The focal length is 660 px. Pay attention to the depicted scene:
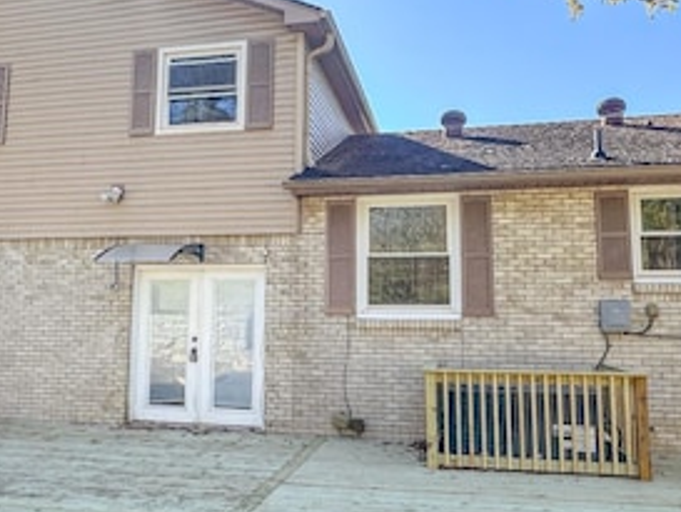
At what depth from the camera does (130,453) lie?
689 centimetres

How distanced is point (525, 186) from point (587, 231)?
888 millimetres

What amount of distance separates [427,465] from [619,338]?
9.13ft

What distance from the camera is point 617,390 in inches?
264

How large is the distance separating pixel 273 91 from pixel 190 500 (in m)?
5.35

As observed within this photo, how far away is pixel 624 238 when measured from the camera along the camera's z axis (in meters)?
7.81

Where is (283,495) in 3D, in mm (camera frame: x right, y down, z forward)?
(-488, 1953, 5386)

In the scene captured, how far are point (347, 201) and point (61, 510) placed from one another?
16.0ft

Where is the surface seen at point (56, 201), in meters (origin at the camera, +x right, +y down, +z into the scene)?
(-3.98, -0.76, 8.92)

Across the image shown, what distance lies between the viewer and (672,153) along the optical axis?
7.85 meters

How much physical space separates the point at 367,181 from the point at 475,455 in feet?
10.8

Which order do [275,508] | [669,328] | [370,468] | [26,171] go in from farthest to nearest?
[26,171] → [669,328] → [370,468] → [275,508]

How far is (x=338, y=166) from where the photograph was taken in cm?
880

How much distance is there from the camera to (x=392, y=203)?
8.38m

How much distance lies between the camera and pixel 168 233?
863 centimetres

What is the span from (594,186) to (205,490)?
18.1 ft

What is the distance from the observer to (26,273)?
29.2 ft

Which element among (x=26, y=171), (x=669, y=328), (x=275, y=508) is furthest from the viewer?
(x=26, y=171)

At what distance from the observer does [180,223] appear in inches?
339

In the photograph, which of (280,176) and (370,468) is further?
(280,176)

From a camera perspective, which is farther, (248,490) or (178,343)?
(178,343)

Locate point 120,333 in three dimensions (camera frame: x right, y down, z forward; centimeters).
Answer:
(-295, 103, 862)

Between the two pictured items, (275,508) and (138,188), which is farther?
(138,188)
